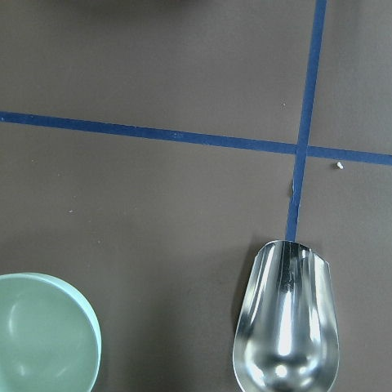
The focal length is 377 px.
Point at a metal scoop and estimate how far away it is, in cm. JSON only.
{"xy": [286, 328], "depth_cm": 35.2}
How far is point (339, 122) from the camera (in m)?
0.36
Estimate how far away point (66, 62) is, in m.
0.36
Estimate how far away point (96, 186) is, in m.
0.36
